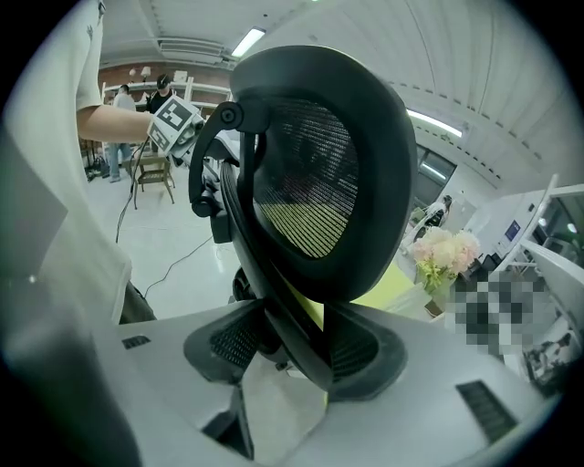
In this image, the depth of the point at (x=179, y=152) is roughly 19.8 cm.
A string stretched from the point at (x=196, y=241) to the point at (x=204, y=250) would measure 16.4 cm.
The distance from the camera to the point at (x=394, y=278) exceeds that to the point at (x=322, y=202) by 50.2 cm.
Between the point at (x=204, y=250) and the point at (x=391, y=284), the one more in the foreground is the point at (x=391, y=284).
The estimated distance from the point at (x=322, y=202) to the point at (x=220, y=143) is 29.5 cm.
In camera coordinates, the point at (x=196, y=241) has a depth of 129.7 cm.
